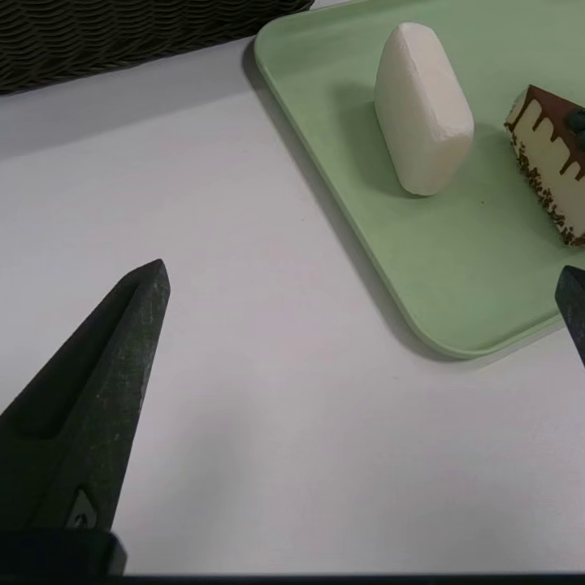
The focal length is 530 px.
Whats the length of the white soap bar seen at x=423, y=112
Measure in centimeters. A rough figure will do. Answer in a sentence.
Along its longest axis, the white soap bar seen at x=423, y=112 measures 9 cm.
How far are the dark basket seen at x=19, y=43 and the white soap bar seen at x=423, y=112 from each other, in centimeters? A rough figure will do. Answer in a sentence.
Going straight from the dark basket seen at x=19, y=43 to the white soap bar seen at x=423, y=112 covers 23 cm.
